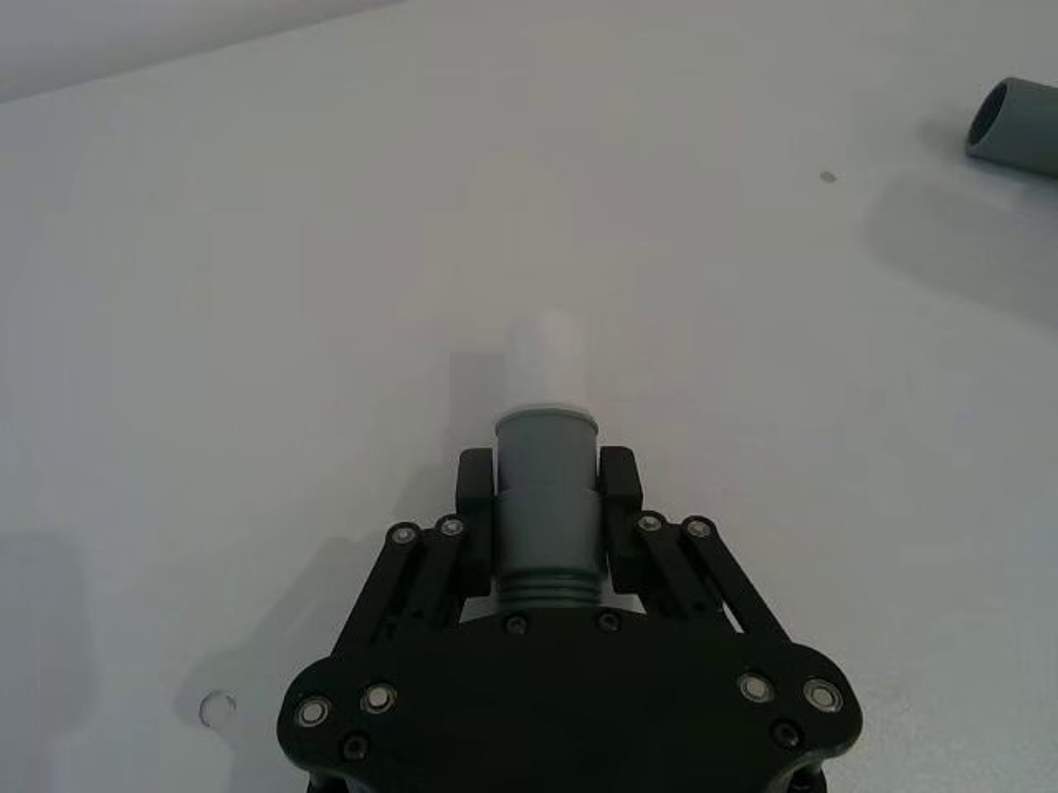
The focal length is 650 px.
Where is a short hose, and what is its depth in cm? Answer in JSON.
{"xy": [546, 498], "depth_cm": 15.0}
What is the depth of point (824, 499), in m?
0.183
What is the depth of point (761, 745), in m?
0.087
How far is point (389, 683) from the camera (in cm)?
9.8
